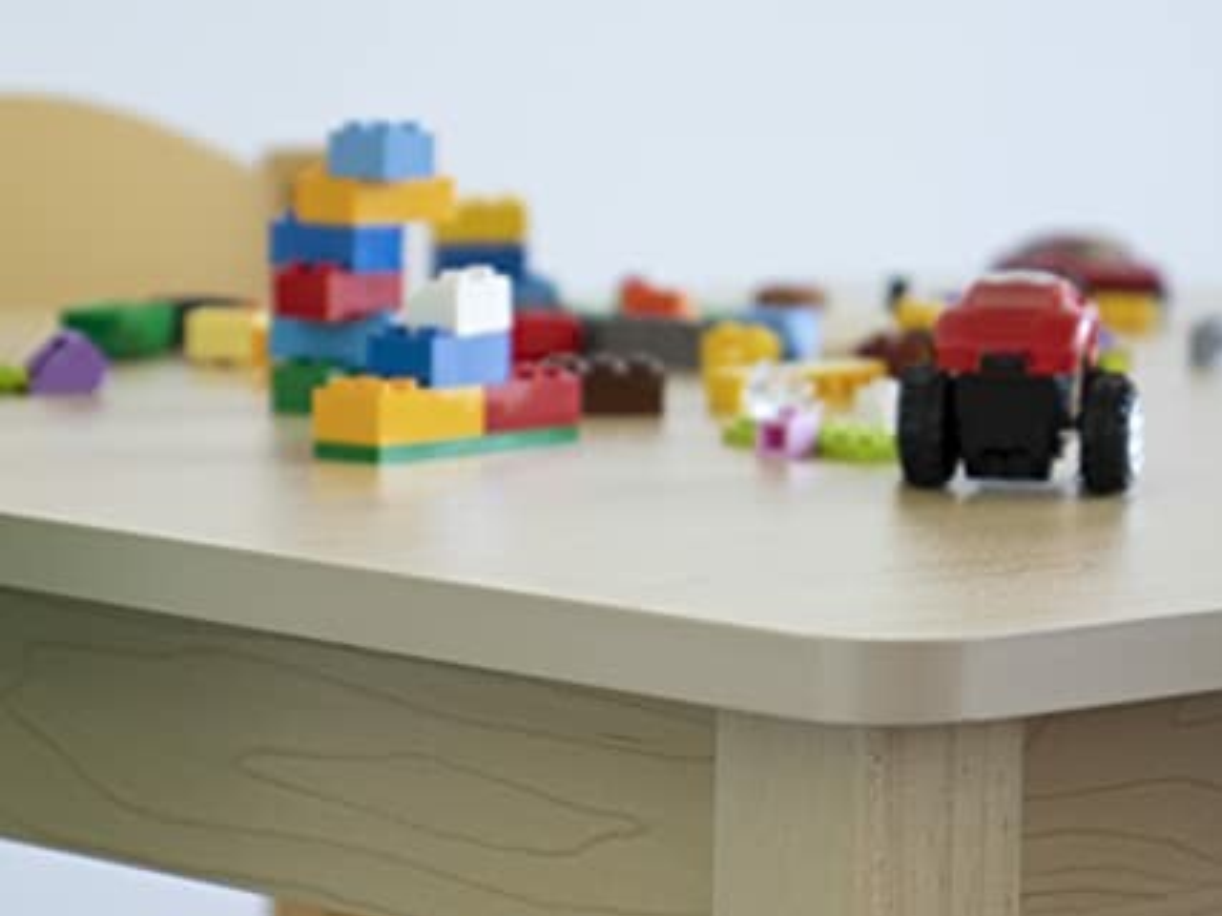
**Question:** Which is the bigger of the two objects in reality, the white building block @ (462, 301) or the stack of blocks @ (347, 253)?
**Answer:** The stack of blocks is bigger in reality.

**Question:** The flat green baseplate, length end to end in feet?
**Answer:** Around 0.3 ft long.

